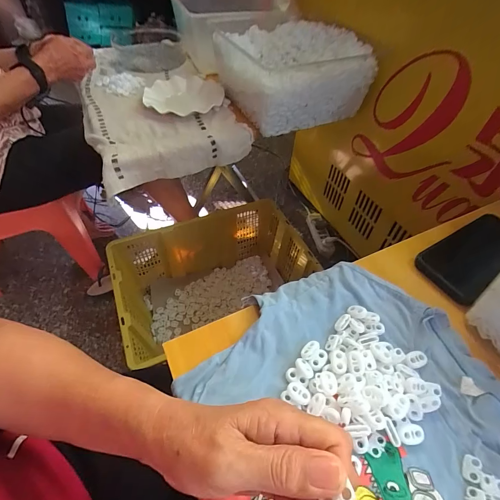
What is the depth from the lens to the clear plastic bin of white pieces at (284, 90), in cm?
71.4
